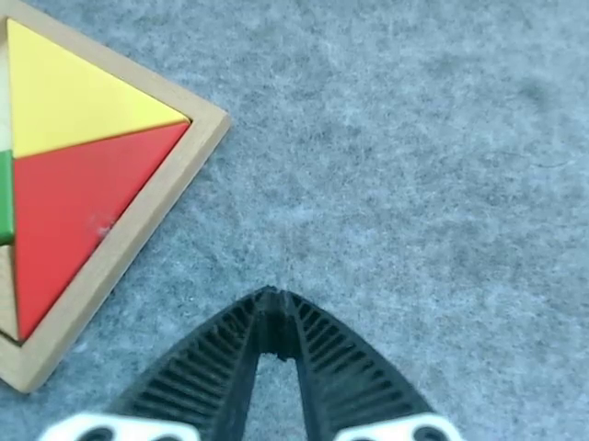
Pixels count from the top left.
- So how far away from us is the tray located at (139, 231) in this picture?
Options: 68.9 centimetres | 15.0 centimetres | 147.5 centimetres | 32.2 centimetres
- 15.0 centimetres
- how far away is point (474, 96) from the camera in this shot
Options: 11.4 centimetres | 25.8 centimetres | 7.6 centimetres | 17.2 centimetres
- 17.2 centimetres
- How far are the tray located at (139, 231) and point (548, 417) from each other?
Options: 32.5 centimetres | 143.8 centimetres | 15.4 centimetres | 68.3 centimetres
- 15.4 centimetres
